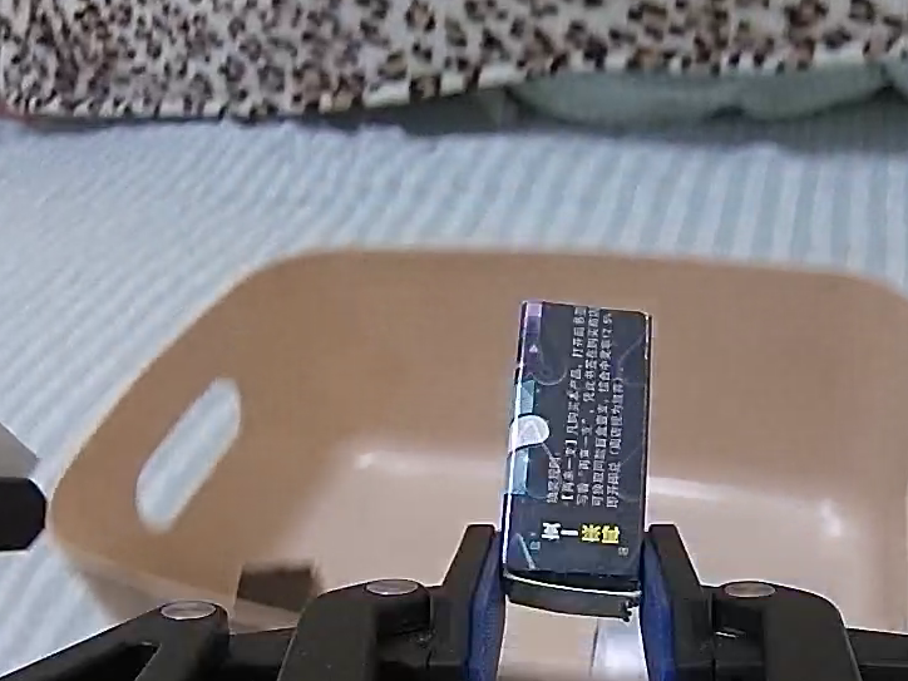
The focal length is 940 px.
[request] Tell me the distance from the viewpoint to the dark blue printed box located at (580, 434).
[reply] Around 13.5 centimetres.
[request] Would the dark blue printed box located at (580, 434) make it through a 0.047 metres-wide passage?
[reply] Yes.
